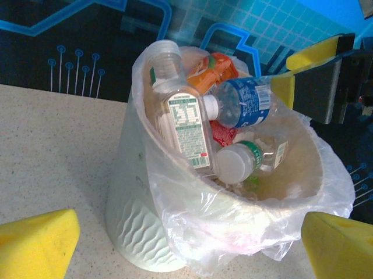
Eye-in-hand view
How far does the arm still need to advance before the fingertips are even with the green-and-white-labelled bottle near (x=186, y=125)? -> 134 mm
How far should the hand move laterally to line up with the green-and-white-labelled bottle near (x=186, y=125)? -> 3 mm to the left
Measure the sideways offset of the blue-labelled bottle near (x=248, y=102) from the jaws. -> 67 mm to the right
